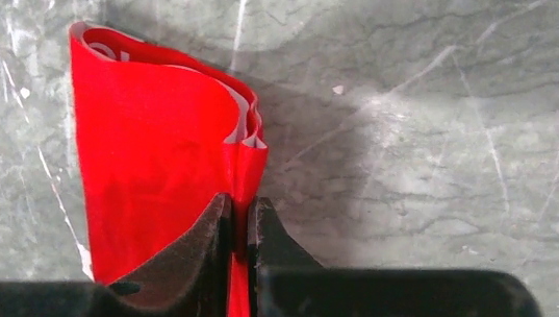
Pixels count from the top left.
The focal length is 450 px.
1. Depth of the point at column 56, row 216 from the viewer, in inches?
~12.6 inches
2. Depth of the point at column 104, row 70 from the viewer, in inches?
~7.7 inches
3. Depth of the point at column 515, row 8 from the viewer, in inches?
~5.8 inches
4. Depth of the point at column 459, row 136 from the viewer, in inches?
~6.9 inches
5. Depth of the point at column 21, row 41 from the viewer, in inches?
~10.0 inches
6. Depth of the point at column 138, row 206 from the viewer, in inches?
~8.8 inches
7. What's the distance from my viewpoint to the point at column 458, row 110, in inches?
~6.7 inches
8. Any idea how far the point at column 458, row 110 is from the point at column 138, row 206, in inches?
~6.0 inches
